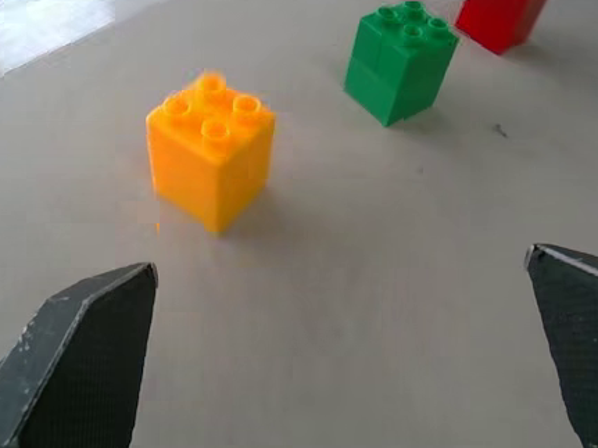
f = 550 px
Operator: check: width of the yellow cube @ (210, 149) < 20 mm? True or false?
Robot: false
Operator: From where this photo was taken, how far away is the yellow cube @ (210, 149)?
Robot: 0.176 m
